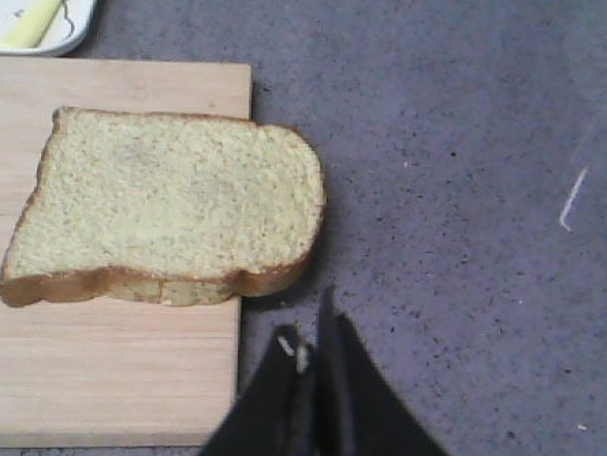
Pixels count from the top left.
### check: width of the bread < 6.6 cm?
no

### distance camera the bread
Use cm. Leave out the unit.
32.3

